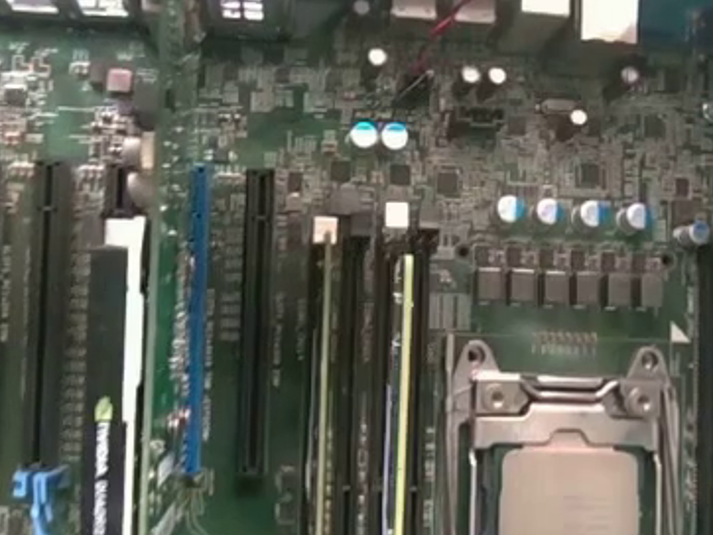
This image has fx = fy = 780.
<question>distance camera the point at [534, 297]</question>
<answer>about 244 millimeters</answer>
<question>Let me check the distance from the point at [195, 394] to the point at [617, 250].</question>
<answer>about 138 millimeters</answer>
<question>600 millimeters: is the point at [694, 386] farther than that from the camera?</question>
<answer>no</answer>
